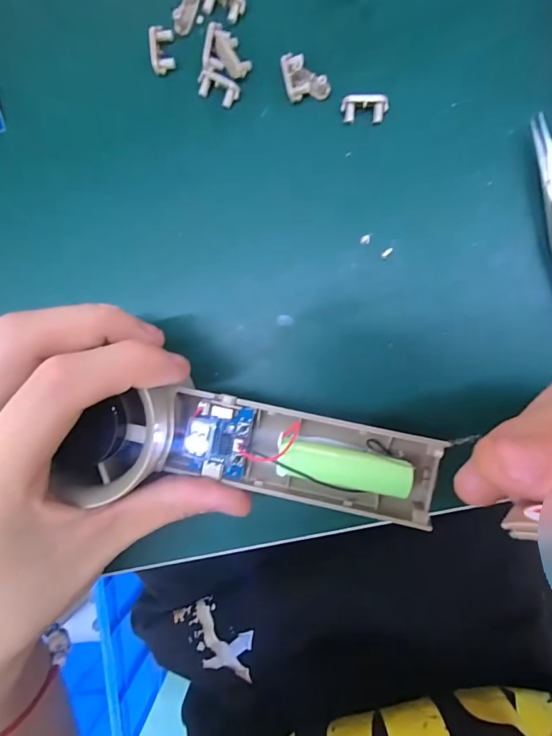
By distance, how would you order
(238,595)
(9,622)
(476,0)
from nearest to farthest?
(9,622), (476,0), (238,595)

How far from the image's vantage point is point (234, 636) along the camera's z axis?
12.62 inches

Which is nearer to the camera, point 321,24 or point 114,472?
point 114,472

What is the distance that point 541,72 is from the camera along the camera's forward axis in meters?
0.171

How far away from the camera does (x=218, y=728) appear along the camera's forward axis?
0.320m

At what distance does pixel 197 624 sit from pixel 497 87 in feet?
1.286

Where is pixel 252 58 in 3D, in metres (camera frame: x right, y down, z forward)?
(-0.010, -0.137, 0.182)

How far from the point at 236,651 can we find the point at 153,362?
29.1 cm

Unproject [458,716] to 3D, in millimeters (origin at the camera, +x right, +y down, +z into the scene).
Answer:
(96, 183, 215)

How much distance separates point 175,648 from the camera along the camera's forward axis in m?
0.336

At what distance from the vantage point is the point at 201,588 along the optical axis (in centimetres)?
33.2

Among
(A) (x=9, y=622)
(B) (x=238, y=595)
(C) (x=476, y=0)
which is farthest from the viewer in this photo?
(B) (x=238, y=595)

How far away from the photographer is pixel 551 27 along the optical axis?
0.553 ft

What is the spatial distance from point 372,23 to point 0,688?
310 millimetres

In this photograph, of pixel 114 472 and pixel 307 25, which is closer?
pixel 114 472

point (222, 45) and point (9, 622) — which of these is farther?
point (222, 45)

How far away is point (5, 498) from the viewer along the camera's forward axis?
118 millimetres

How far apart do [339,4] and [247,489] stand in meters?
0.210

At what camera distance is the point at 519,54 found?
0.564 ft

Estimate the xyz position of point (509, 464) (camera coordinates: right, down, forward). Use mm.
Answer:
(49, 20, 85)

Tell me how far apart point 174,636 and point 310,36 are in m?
0.409

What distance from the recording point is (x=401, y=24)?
0.176 meters
